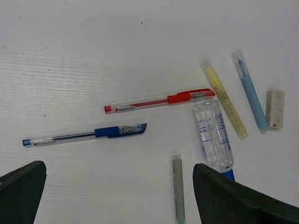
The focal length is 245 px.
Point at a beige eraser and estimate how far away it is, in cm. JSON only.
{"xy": [275, 108], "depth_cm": 33.7}
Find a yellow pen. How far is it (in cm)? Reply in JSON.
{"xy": [223, 99], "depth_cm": 32.9}
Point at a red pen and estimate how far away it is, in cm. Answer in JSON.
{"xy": [157, 101], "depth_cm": 31.3}
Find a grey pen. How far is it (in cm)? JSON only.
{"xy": [178, 201], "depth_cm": 30.7}
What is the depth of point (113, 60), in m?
0.31
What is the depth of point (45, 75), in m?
0.30
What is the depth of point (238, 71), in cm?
34.3
